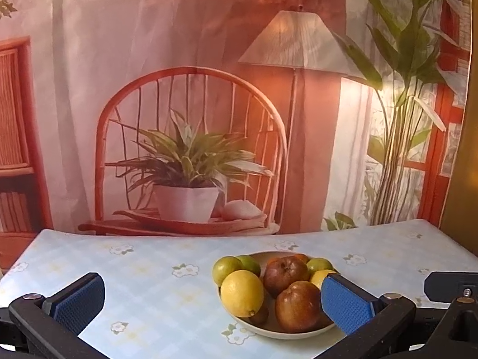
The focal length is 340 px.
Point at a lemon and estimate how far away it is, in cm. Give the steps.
Location: (241, 289)
Edges: (242, 270), (242, 317)
Size in the image = 317 - 270 = 47 px
Real size ~ 5.9 cm
Depth = focal length * real size / size in the image = 340 * 5.9 / 47 = 42.7 cm
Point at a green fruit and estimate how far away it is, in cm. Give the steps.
Location: (226, 265)
Edges: (212, 277), (238, 259)
Size in the image = sqrt((238 - 212)**2 + (277 - 259)**2) = 32 px
Real size ~ 4.3 cm
Depth = focal length * real size / size in the image = 340 * 4.3 / 32 = 45.7 cm
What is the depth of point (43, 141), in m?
0.661
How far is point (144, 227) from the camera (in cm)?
75.9
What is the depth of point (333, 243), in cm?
62.9
